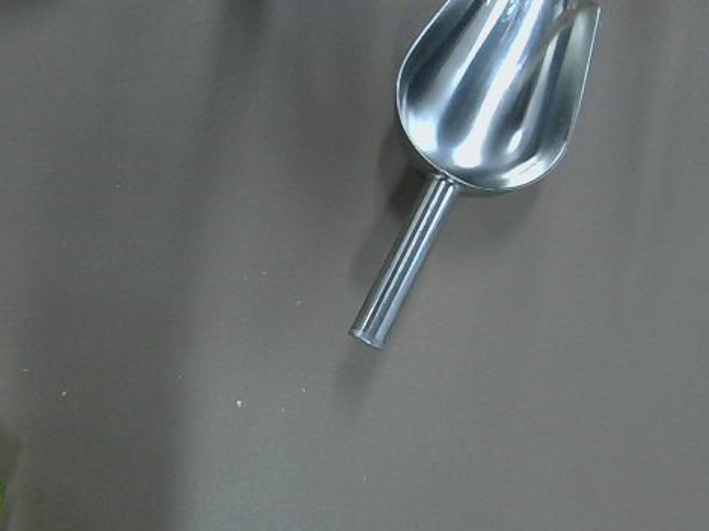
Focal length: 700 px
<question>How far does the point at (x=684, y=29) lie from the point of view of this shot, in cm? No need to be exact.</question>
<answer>around 43 cm</answer>
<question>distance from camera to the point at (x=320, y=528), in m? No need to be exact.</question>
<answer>around 0.40 m</answer>
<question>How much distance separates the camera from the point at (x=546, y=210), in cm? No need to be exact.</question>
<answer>around 42 cm</answer>
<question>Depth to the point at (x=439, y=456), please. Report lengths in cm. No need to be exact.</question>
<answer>around 41 cm</answer>
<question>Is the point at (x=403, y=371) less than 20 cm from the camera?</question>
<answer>no</answer>
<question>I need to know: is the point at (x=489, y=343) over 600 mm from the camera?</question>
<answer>no</answer>
